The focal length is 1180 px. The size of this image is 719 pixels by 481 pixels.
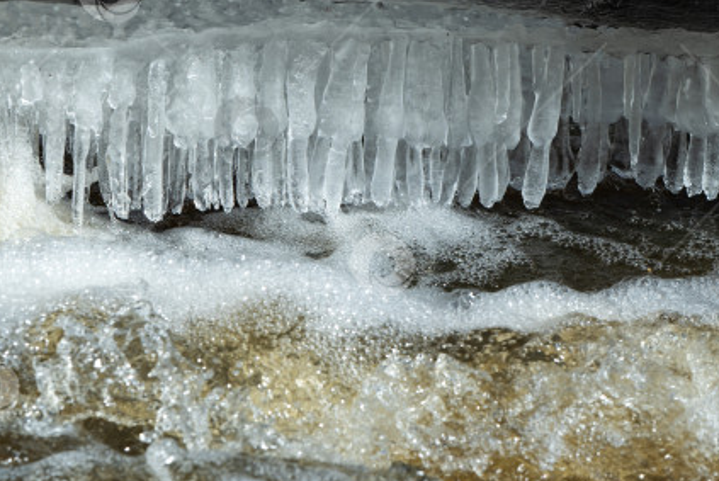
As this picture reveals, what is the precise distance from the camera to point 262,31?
118 inches

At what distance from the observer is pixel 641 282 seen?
10.5 ft

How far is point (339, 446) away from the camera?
2662 mm

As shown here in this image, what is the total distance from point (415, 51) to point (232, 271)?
764mm

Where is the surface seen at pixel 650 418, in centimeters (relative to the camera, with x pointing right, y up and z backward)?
(67, -42, -271)

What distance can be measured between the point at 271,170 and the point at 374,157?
11.3 inches

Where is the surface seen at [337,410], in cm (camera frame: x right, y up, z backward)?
(-5, -39, -276)

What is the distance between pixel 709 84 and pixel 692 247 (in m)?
0.52

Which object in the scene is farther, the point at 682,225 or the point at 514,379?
the point at 682,225

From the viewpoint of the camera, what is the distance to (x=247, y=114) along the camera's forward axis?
3117 millimetres

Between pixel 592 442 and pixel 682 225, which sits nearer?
pixel 592 442

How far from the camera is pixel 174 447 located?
105 inches

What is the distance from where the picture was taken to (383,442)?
2.67m

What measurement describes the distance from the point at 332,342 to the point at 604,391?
684mm

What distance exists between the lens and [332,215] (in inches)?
134

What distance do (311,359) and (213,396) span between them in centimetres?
26

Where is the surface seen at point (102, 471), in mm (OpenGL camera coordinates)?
(-534, -482, -2579)

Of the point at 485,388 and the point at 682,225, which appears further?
the point at 682,225

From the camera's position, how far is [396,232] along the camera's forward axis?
3.40 m

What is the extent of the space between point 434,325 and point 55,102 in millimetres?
1136

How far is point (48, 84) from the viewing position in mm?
3090
